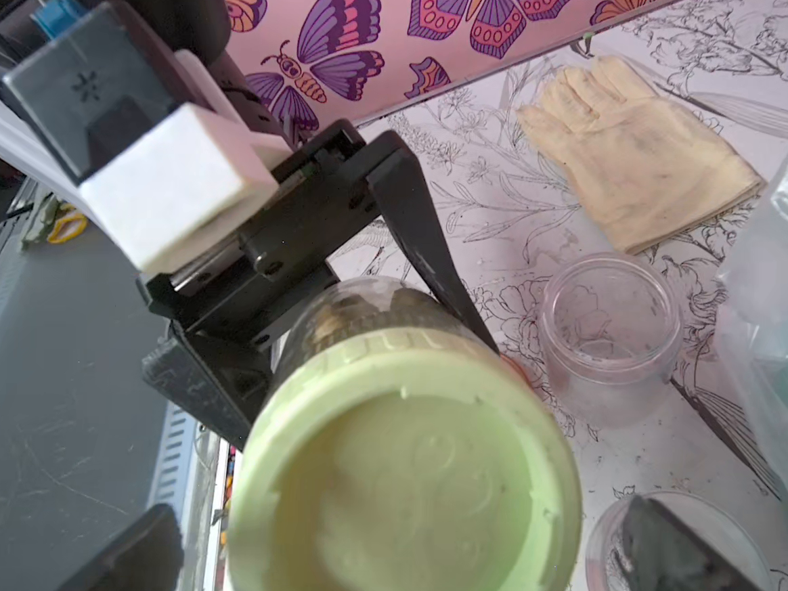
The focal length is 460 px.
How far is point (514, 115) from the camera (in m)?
0.553
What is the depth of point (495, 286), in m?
0.436
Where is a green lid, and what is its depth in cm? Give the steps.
Pixel: (405, 524)
Edge pixels: (231, 506), (580, 506)
Size in pixels = 580 - 231 = 349 px
Physical size ≈ 7.2 cm
Distance from the camera = focal length · physical size / size in pixels = 460 · 7.2 / 349 = 9.5 cm
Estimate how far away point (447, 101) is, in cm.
60.9
